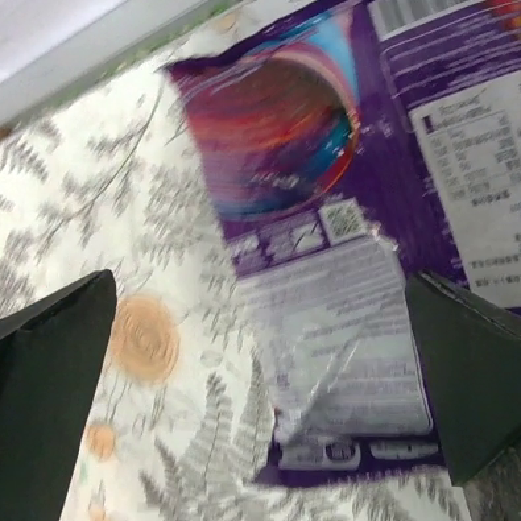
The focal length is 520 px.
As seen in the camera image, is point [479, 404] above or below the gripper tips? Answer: In the camera image, point [479, 404] is below the gripper tips.
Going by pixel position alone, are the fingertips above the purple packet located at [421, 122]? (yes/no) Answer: No.
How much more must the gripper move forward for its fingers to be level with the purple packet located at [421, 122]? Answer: 30 millimeters in the pointing direction.
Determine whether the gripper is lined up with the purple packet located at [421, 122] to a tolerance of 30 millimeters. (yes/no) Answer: no
